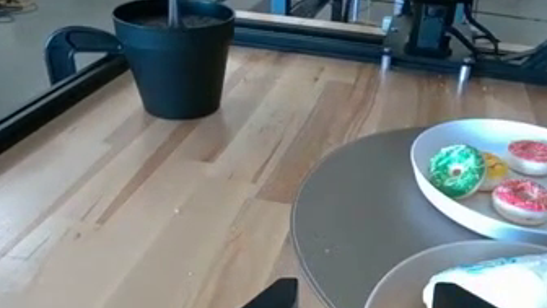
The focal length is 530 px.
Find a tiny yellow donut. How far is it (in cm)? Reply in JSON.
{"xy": [497, 168], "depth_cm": 46.5}
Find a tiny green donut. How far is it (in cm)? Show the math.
Location: (458, 163)
Edges: (430, 171), (484, 171)
Apparent size = 484 - 430 = 54 px
Actual size ≈ 4.4 cm
Depth = focal length * actual size / apparent size = 530 * 4.4 / 54 = 43.2 cm
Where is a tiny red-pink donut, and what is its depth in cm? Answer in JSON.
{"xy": [523, 194], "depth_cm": 42.5}
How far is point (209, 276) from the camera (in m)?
0.357
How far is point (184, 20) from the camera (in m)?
0.561
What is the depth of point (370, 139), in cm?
54.0
